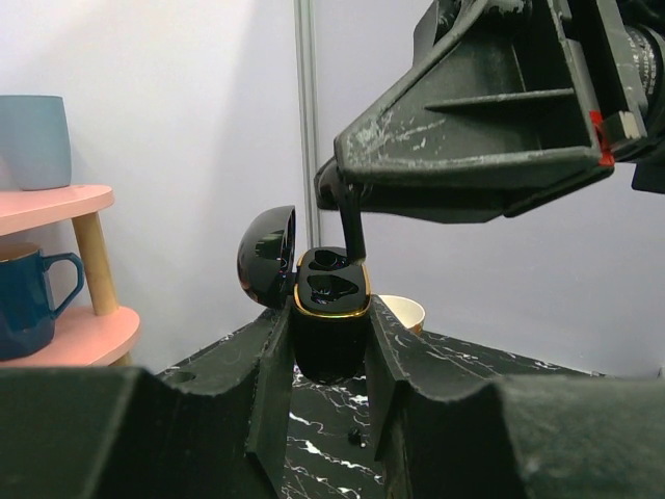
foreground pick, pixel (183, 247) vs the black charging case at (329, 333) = The black charging case at (329, 333).
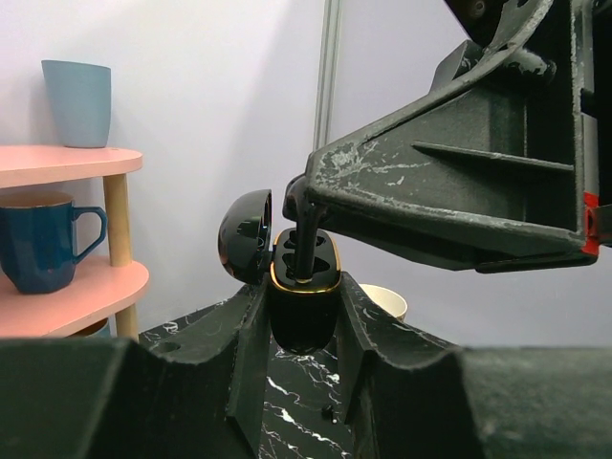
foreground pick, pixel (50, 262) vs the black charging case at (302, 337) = The black charging case at (302, 337).
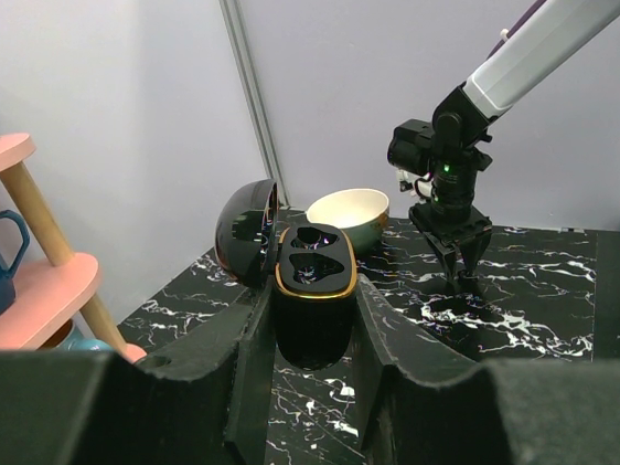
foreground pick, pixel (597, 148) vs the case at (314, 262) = The case at (314, 262).
